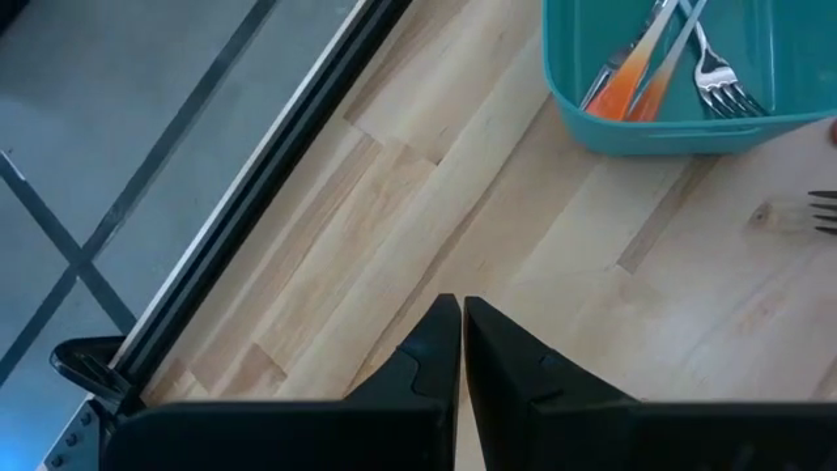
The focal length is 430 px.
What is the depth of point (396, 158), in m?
0.309
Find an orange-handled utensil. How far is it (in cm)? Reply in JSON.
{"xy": [646, 109], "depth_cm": 25.2}
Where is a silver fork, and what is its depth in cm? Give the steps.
Location: (725, 97)
Endpoints: (700, 95), (732, 70)
Size in pixels = √((732 − 700)² + (95 − 70)²) = 41 px
True size ≈ 2.3 cm
Distance = focal length × true size / size in pixels = 430 × 2.3 / 41 = 24.1 cm
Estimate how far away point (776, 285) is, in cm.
23.3
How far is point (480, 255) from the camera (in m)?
0.282
